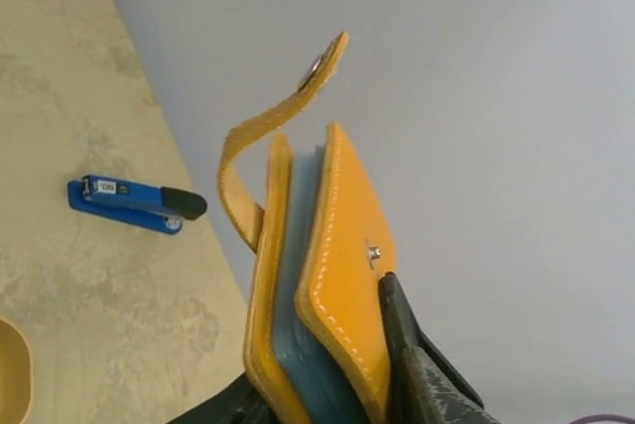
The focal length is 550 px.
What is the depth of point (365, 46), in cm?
66.9
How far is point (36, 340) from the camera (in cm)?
49.3
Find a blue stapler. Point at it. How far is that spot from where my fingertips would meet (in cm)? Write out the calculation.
Where the fingertips would meet: at (347, 360), depth ~ 14.8 cm
Blue stapler: at (155, 208), depth ~ 62.3 cm
Forward = object depth - fingertip depth = 62.3 - 14.8 = 47.5 cm
Right of the fingertips ~ -24.4 cm
Down from the fingertips ~ -9.3 cm
Total distance = sqrt(forward**2 + right**2 + down**2) = sqrt(47.5**2 + (-24.4)**2 + (-9.3)**2) = 54.2 cm
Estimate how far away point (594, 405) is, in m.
0.720
